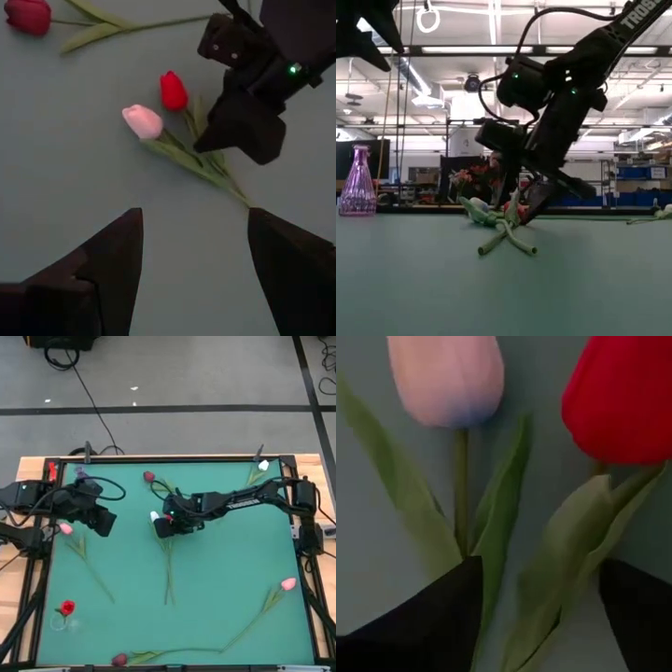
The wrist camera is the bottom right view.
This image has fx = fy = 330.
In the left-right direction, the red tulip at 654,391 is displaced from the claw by 0.7 in right.
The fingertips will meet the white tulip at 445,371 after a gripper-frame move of 1.2 in left, 2.4 in up and 0.1 in back.
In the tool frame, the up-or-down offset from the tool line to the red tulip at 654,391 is 2.2 in up.
